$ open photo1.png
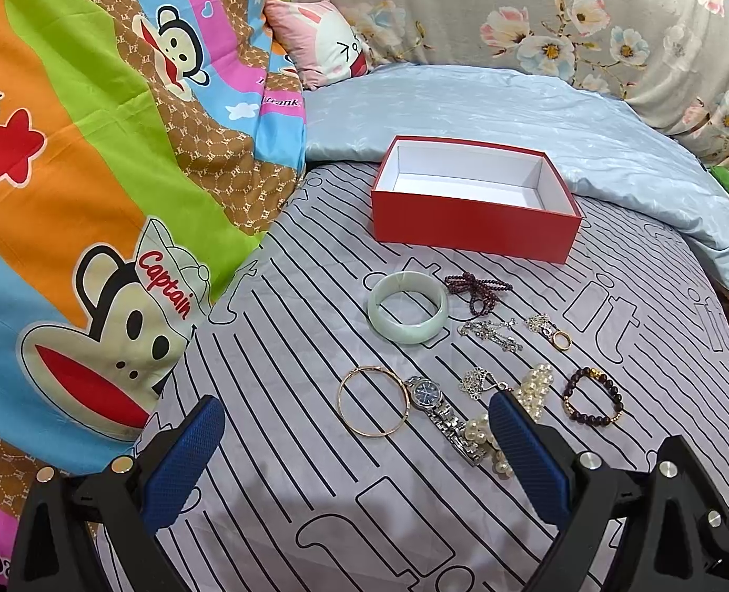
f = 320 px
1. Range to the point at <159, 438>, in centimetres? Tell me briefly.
Somewhere near 7.5 cm.
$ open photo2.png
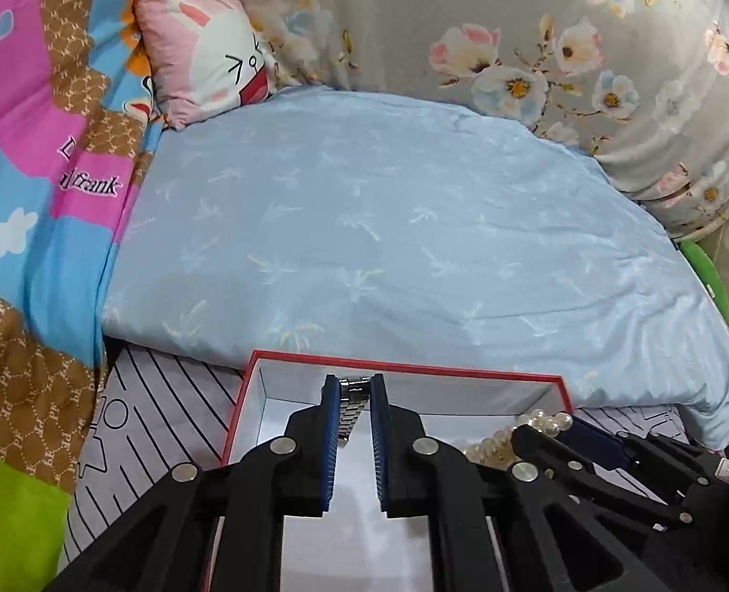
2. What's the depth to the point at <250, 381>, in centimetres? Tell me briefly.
Somewhere near 18.4 cm.
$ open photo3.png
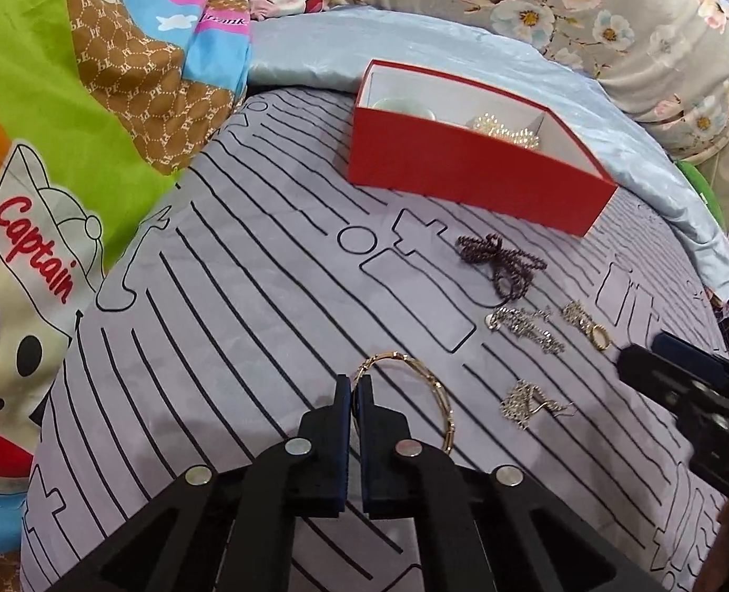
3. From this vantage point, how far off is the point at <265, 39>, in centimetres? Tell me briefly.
Somewhere near 40.9 cm.
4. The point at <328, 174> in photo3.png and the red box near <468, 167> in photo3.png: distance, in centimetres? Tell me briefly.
Straight line: 10.8 cm.
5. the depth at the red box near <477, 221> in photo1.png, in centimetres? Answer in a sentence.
Its depth is about 31.3 cm.
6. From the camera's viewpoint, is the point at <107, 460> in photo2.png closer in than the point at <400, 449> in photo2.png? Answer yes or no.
No
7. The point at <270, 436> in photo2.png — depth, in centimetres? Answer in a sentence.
I'd say 21.4 cm.
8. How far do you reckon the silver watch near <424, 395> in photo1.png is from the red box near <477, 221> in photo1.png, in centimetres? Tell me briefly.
About 18.5 cm apart.
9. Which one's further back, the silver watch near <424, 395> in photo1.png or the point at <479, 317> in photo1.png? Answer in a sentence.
The point at <479, 317> in photo1.png is more distant.
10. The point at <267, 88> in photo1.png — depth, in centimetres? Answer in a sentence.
I'd estimate 61.1 cm.
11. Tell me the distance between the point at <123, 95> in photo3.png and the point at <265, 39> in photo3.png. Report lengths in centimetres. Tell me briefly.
roughly 30.9 cm
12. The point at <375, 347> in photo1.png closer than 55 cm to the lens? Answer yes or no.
Yes
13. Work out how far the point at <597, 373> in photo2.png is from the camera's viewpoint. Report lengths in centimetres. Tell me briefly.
Close to 25.1 cm.
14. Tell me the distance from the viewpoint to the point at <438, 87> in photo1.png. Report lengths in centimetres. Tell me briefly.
Looks like 76.5 cm.
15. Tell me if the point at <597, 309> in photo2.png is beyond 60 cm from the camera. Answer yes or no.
No
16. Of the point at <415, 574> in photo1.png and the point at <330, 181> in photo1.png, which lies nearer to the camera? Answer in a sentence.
The point at <415, 574> in photo1.png is nearer the lens.
